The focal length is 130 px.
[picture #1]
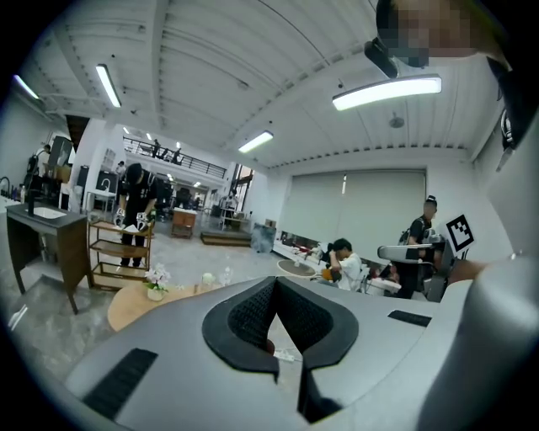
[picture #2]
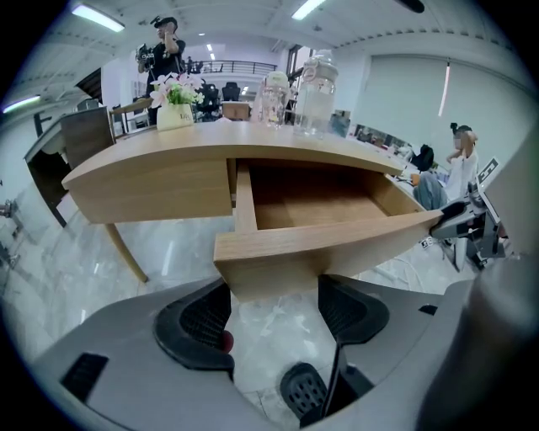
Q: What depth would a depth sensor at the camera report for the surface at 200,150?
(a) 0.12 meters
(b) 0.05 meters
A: (a) 0.12 meters
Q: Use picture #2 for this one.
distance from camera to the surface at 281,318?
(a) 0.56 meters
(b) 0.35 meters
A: (b) 0.35 meters
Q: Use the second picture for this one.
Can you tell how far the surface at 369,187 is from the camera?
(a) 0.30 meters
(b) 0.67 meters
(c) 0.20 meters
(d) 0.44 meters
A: (a) 0.30 meters
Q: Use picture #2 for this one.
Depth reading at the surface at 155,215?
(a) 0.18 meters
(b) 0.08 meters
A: (a) 0.18 meters
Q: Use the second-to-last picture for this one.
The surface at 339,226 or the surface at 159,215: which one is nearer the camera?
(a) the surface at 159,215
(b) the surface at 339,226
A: (b) the surface at 339,226
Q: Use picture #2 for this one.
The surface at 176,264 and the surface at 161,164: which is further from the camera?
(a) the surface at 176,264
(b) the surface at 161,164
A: (a) the surface at 176,264
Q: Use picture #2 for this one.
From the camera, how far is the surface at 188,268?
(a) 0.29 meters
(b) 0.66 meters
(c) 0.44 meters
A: (c) 0.44 meters
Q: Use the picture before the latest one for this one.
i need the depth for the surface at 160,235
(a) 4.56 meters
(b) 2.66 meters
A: (b) 2.66 meters
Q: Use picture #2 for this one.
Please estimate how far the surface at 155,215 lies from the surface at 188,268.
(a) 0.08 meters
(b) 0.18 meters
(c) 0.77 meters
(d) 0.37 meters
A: (d) 0.37 meters
